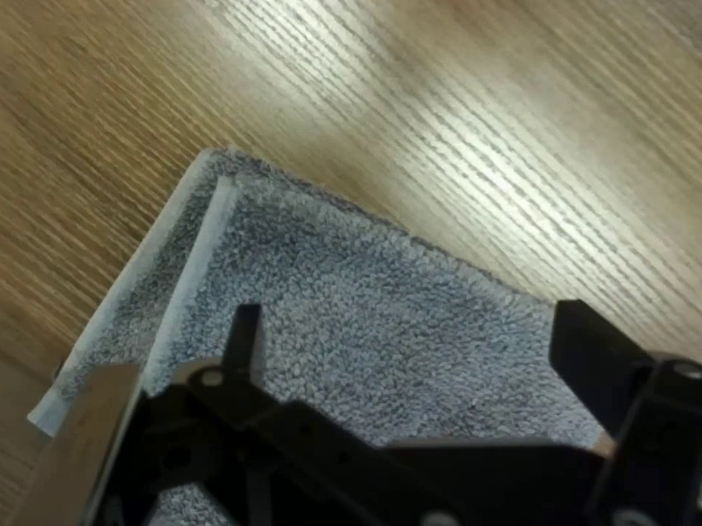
For pixel (x=648, y=486) and pixel (x=124, y=357), which is farther from the camera?

pixel (x=124, y=357)

What is the distance between the camera and pixel (x=657, y=132)? In mm, please.

234

Find the distance between pixel (x=507, y=186) and the camera. In mm, please.

228

How much distance separates the camera from pixel (x=352, y=145)? In mm, please.

220

I'd like to know the distance between pixel (x=648, y=486) and pixel (x=507, y=186). In mm, please.

164

Tell me if pixel (x=529, y=371) is nearer to the camera than 340 mm.

yes

